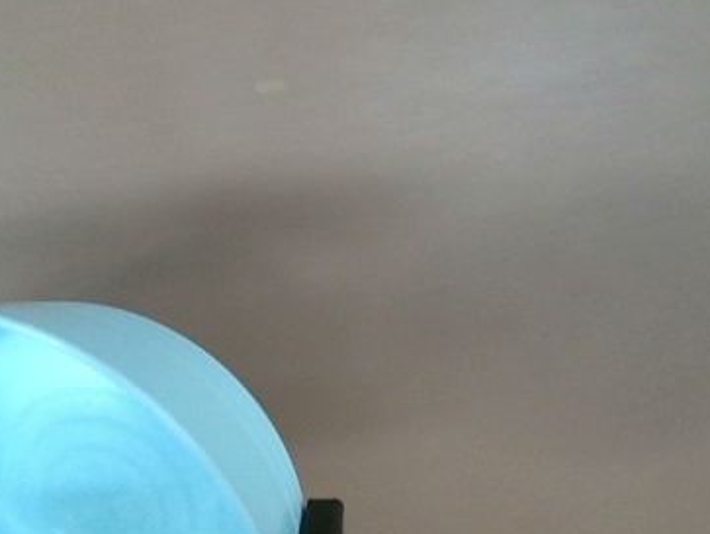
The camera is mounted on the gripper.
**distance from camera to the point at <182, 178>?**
33.7 centimeters from the camera.

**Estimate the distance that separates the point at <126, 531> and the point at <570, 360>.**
About 22.6 centimeters.

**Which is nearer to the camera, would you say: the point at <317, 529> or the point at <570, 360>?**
the point at <317, 529>

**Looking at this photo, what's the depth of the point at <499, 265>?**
It's roughly 33.6 centimeters from the lens.

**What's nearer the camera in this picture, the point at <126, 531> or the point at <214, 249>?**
The closer one is the point at <126, 531>.

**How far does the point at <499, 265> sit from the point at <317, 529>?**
About 21.0 centimeters, straight-line.

